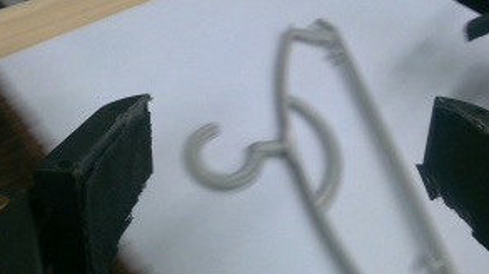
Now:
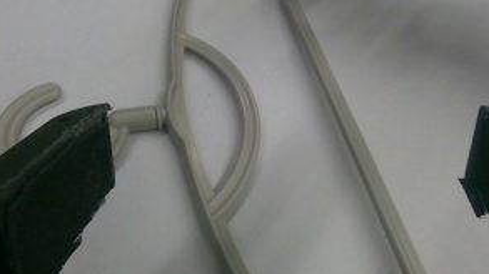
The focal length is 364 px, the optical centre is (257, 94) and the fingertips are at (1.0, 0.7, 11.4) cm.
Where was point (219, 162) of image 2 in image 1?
[318, 177]
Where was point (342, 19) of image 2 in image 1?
[391, 84]
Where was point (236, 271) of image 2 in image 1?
[337, 244]
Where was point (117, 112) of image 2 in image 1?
[258, 144]
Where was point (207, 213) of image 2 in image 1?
[315, 207]
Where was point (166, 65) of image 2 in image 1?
[278, 113]
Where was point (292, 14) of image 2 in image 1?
[357, 81]
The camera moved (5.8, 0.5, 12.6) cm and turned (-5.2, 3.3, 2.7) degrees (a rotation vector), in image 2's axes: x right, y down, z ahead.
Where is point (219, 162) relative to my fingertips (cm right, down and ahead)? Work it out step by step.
In image 1: (318, 177)
Lens distortion: small
Corrected for the turn = (318, 177) rotated by (5.2, -3.3, -2.7) degrees = (299, 140)
Disparity in x = 299 - 219 = 80 px
Pixels from centre = 299 - 257 = 42 px
Depth = (focal length · move right - pixels from centre · move ahead) / disparity = (364 · 5.8 - 42 · 12.6) / 80 = (2111.2 - 529.2) / 80 = 1582 / 80 = 19.8 cm
Right of the camera = (x - centre x) · depth / focal length = (219 - 257) · 19.8 / 364 = -2.1 cm
Down from the camera = (y - centre y) · depth / focal length = (162 - 94) · 19.8 / 364 = 3.7 cm
From the fingertips = (right, down, depth) - fingertips = (-2.1, 3.7, 19.8) - (1.0, 0.7, 11.4) = (-3.1, 3.0, 8.4) cm
Between the fingers? no
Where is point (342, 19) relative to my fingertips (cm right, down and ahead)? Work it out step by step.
In image 1: (391, 84)
Lens distortion: small
Corrected for the turn = (391, 84) rotated by (5.2, -3.3, -2.7) degrees = (367, 46)
Disparity in y = 46 - 19 = 27 px
Pixels from centre = 46 - 94 = -48 px
Depth = (focal length · move down - pixels from centre · move ahead) / disparity = (364 · 0.5 - (-48) · 12.6) / 27 = (182 - (-604.8)) / 27 = 786.8 / 27 = 29.1 cm
Right of the camera = (x - centre x) · depth / focal length = (342 - 257) · 29.1 / 364 = 6.8 cm
Down from the camera = (y - centre y) · depth / focal length = (19 - 94) · 29.1 / 364 = -6.0 cm
From the fingertips = (right, down, depth) - fingertips = (6.8, -6.0, 29.1) - (1.0, 0.7, 11.4) = (5.8, -6.7, 17.7) cm
Between the fingers? no
